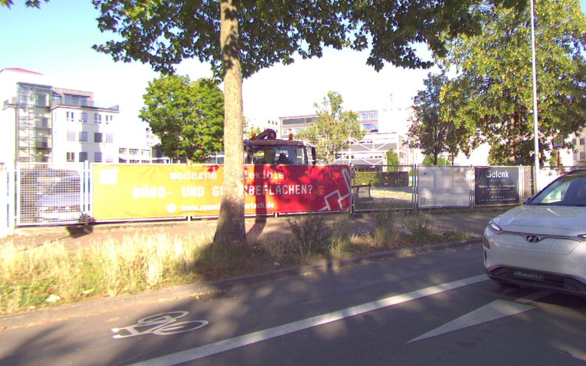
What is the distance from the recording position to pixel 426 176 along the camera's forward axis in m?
15.3

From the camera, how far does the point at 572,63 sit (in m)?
18.5

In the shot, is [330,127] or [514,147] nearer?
[514,147]

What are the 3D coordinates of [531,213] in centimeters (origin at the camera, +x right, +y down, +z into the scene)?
(288, 35, 511)

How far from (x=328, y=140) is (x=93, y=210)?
79.7 feet

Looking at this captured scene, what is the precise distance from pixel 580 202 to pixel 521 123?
1813 cm

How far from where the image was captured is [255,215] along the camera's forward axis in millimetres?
14246

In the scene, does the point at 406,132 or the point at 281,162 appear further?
the point at 406,132

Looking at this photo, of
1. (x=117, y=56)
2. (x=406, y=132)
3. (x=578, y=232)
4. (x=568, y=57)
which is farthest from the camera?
(x=406, y=132)

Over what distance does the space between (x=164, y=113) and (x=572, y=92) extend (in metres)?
28.0

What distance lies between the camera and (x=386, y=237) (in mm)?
8998

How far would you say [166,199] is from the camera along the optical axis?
40.5 ft

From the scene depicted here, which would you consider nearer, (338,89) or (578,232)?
(578,232)

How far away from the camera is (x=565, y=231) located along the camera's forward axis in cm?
449

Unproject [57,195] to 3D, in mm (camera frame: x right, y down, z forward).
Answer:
(-5928, 292, 11531)

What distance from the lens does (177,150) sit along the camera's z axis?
3227cm

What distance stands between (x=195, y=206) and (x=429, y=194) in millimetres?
8059

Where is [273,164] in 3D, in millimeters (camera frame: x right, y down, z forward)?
(-568, -545, 13372)

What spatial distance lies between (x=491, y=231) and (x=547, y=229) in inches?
31.8

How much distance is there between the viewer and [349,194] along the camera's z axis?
1424 centimetres

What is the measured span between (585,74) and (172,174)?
18.2m

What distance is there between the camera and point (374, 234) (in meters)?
9.60

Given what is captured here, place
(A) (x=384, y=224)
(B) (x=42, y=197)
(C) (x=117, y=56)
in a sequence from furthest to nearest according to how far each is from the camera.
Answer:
(B) (x=42, y=197) > (C) (x=117, y=56) > (A) (x=384, y=224)
